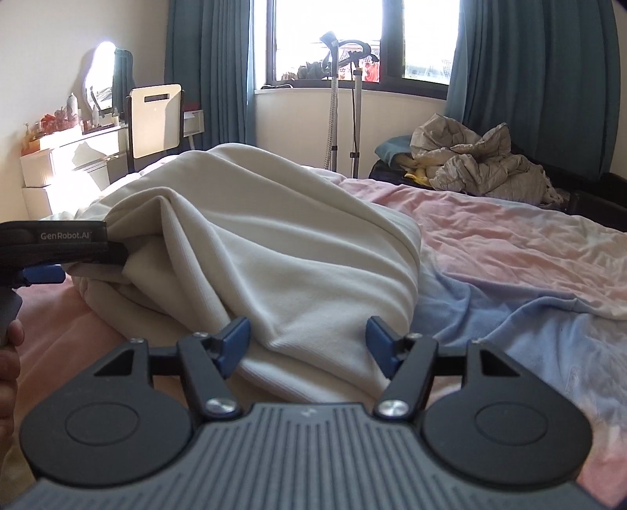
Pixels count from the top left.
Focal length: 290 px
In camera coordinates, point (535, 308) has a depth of 24 cm.
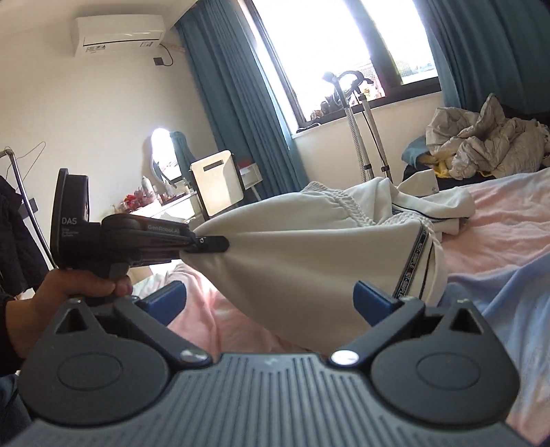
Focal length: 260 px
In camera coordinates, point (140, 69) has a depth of 160 cm.
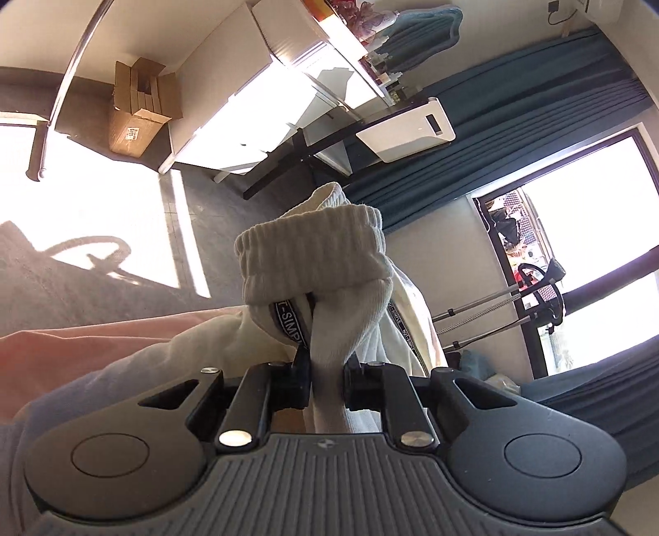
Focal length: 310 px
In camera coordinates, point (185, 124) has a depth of 83 cm.
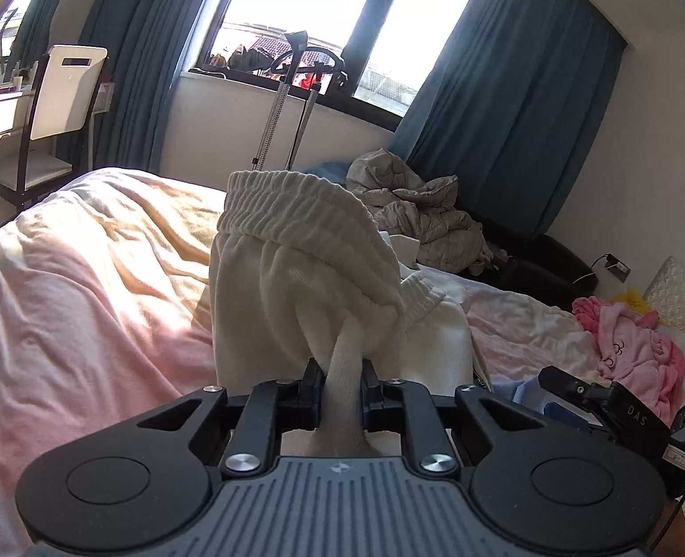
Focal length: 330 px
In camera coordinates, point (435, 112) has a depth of 145 cm.
